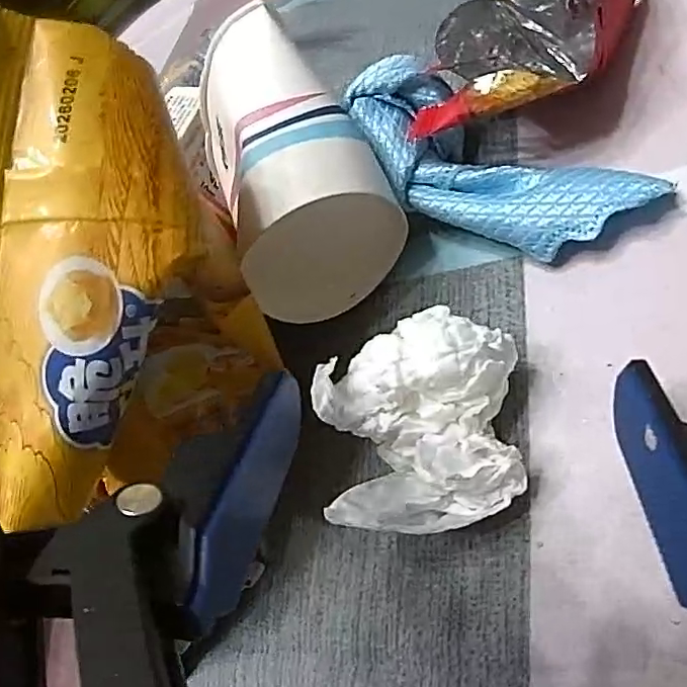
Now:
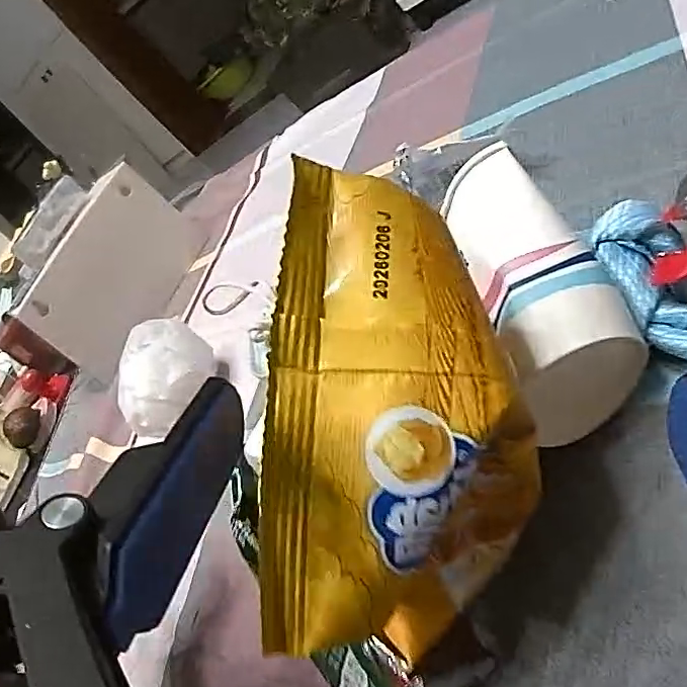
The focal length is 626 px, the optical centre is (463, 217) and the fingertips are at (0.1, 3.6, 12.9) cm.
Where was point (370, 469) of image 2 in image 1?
[43, 328]
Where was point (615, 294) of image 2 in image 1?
[363, 149]
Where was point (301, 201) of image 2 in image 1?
out of view
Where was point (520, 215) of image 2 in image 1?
[267, 68]
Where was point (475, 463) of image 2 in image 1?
[151, 323]
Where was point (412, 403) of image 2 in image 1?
[80, 253]
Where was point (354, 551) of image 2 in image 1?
[32, 420]
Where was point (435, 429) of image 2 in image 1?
[102, 281]
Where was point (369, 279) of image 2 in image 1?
[52, 125]
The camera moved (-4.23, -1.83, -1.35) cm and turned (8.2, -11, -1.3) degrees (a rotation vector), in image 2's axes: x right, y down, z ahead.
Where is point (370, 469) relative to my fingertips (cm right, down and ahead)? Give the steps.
In image 1: (43, 328)
Lens distortion: too large to triangulate
Estimated depth ≈ 12.3 cm
Right of the camera ≈ -1.9 cm
Down from the camera ≈ 5.3 cm
Offset = (right, down, depth) - fingertips = (-1.9, 5.3, 12.3) - (0.1, 3.6, 12.9) = (-2.0, 1.7, -0.6) cm
Would closing now pinch that exact spot? maybe
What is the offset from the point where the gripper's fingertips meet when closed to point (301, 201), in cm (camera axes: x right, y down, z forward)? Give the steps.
In image 1: out of view, so can't triangulate
Estimated depth ≈ 14.3 cm
Right of the camera = (x - centre x) * depth / focal length = (301 - 463) * 14.3 / 626 = -3.7 cm
Down from the camera = (y - centre y) * depth / focal length = (201 - 217) * 14.3 / 626 = -0.4 cm
Offset = (right, down, depth) - fingertips = (-3.7, -0.4, 14.3) - (0.1, 3.6, 12.9) = (-3.8, -4.0, 1.4) cm
Would closing now pinch that exact spot? no
